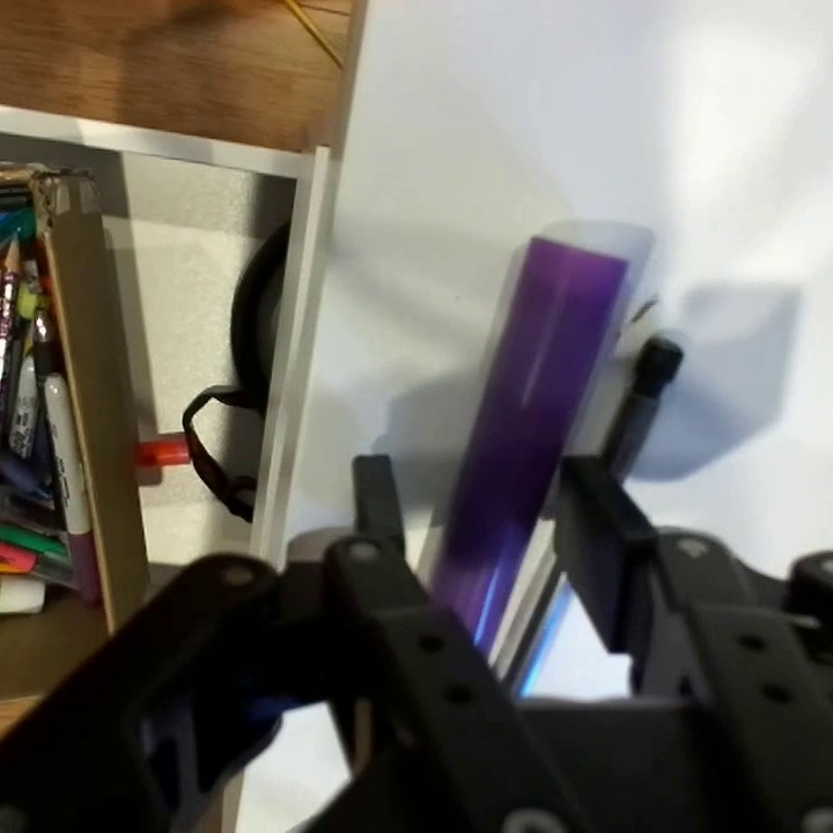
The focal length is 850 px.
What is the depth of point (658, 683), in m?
0.122
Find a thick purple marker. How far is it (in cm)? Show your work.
Position in the image: (574, 279)
Endpoints: (473, 429), (560, 456)
Size in pixels = √((560 − 473)² + (456 − 429)²) = 91 px
Physical size ≈ 1.8 cm
Distance from the camera = focal length × physical size / size in pixels = 850 × 1.8 / 91 = 16.8 cm
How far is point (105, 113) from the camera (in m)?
0.870
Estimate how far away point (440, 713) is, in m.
0.085
